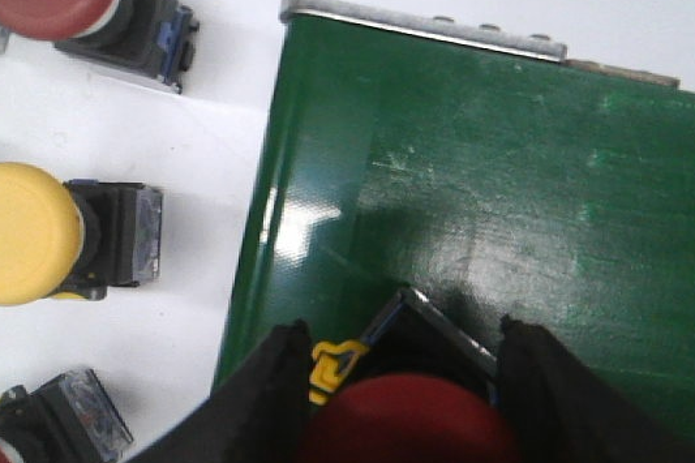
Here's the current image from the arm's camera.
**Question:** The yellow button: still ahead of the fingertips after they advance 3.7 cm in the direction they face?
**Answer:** Yes.

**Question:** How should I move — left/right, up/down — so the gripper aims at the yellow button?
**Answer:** 9.6 cm left and 1.5 cm up.

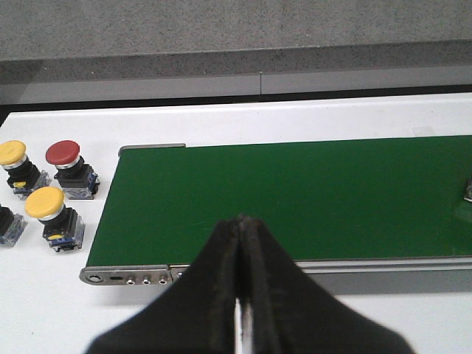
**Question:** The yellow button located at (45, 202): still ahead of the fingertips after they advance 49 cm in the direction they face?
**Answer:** No.

